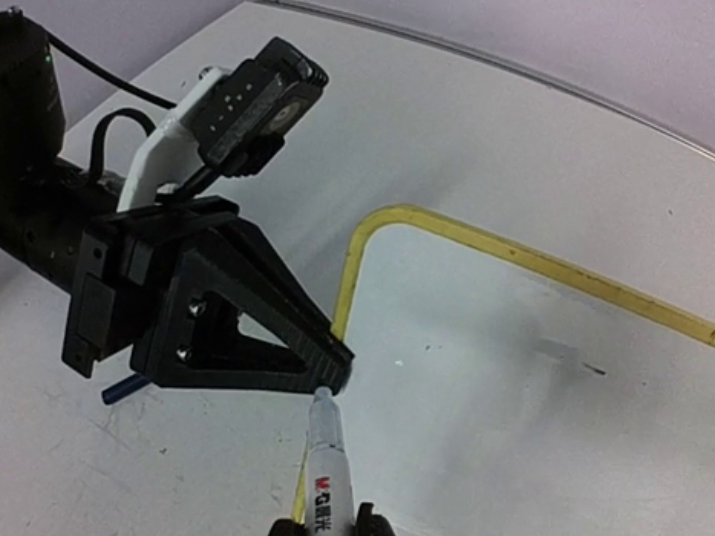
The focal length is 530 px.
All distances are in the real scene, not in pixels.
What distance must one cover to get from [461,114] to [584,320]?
1.267 ft

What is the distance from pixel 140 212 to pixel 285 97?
7.1 cm

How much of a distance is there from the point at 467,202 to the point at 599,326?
11.45 inches

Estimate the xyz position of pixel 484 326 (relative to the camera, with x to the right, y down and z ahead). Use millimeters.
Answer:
(43, 20, 174)

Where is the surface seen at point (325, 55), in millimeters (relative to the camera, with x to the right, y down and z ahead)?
(-36, -252, 593)

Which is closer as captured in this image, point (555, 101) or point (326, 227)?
point (326, 227)

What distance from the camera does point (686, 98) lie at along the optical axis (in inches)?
17.87

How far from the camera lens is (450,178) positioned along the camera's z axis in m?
0.454

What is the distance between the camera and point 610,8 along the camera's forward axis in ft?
1.462

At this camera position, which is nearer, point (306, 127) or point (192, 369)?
point (192, 369)

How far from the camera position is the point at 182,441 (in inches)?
13.43

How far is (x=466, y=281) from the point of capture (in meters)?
0.173

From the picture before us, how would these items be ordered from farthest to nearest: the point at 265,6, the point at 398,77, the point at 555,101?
the point at 265,6 → the point at 398,77 → the point at 555,101

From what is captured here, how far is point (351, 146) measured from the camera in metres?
0.492

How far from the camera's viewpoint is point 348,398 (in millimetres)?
214

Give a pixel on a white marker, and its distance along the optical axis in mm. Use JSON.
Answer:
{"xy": [326, 496], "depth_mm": 95}

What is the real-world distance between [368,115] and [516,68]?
0.201 metres

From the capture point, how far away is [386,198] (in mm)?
448
